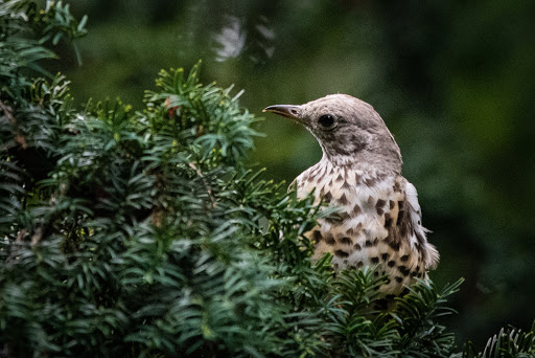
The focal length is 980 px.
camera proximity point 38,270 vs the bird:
Point 38,270.
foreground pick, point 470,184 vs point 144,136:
Point 144,136.
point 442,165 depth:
0.71 m.
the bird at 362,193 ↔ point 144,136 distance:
0.21 m.
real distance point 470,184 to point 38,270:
0.41 m.
